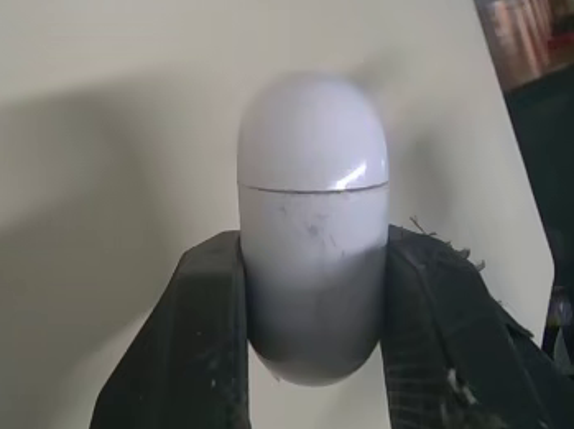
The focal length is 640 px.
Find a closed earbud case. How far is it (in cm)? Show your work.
Pixel: (311, 219)
Endpoints: (313, 74), (313, 385)
Apparent span = 385 - 74 = 311 px
True span ~ 4.2 cm
Distance = focal length * true span / apparent span = 640 * 4.2 / 311 = 8.6 cm
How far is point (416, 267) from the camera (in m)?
0.078
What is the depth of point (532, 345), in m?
0.068
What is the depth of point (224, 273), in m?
0.077
